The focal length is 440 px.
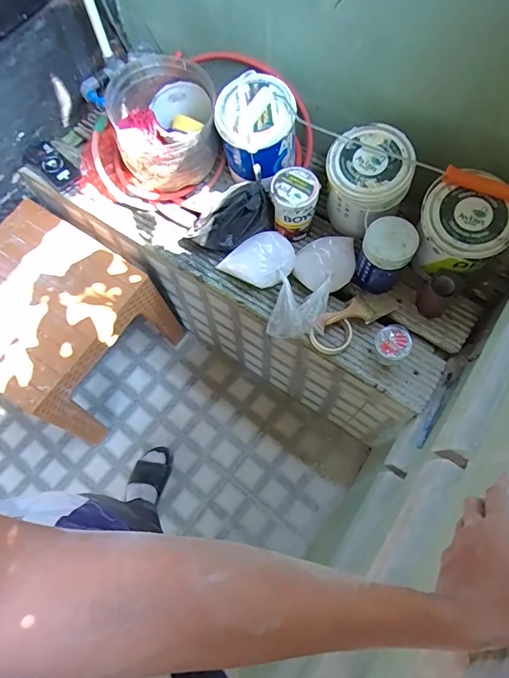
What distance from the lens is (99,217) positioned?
117.3 cm

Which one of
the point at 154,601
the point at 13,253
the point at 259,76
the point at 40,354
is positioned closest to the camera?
the point at 154,601

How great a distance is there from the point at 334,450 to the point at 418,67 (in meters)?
1.090

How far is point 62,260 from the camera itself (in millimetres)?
1182

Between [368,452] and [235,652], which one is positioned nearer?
[235,652]

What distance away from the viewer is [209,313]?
4.266ft

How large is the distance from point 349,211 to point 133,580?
2.999 feet

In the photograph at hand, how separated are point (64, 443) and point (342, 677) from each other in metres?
1.167

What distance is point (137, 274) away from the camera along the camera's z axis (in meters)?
1.185

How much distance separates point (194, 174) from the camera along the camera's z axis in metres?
1.099

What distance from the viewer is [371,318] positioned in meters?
1.017

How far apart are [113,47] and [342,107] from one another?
635mm

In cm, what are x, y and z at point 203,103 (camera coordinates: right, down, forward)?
(-12.1, -55.4, 103.3)

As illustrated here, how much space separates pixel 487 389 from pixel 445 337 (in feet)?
1.151

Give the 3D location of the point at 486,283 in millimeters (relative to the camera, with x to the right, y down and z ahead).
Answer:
(551, -132, 1043)

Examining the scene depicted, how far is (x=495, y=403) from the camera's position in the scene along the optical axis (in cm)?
67.9

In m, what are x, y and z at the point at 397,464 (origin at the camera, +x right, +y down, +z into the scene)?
(0.310, 0.272, 0.949)

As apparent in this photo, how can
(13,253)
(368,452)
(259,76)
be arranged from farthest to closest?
(368,452), (13,253), (259,76)

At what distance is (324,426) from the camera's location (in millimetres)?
1482

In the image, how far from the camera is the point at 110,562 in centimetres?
24.5

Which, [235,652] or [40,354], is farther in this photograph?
[40,354]

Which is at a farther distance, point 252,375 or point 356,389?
point 252,375

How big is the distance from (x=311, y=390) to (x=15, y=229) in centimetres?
95.4
